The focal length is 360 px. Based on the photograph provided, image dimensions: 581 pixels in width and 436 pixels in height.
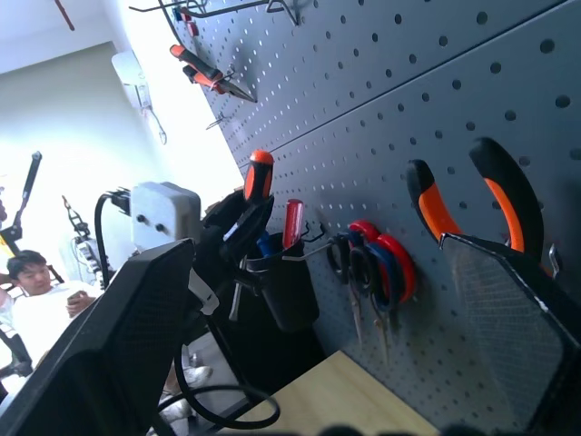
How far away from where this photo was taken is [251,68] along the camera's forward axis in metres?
0.425

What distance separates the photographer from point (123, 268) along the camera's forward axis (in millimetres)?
79

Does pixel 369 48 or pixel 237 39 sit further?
pixel 237 39

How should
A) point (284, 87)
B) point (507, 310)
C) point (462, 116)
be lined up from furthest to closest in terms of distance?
1. point (284, 87)
2. point (462, 116)
3. point (507, 310)

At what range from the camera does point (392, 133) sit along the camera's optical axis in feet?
0.833

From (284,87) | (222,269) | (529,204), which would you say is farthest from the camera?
(284,87)

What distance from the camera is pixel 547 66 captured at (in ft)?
0.476

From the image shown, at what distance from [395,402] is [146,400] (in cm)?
49.6

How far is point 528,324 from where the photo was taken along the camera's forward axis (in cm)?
6.7

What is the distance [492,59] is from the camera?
0.538 feet

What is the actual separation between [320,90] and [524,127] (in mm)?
183

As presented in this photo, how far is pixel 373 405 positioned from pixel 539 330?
50.1 centimetres

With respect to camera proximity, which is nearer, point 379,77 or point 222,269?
point 379,77

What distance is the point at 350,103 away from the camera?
0.923ft

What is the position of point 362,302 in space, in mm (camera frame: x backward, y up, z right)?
(-447, -105, 97)

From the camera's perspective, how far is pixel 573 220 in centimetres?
16.5

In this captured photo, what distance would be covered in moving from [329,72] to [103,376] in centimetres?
27.9

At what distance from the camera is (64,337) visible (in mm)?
63

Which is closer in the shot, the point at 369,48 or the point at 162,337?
the point at 162,337

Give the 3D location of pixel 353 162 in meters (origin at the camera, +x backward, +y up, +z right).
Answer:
(-0.319, 0.051, 0.061)

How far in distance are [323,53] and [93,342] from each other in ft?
0.911

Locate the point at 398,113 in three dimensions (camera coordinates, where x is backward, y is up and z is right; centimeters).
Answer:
(-23.9, 7.1, 7.6)

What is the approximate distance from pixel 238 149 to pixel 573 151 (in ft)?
1.722
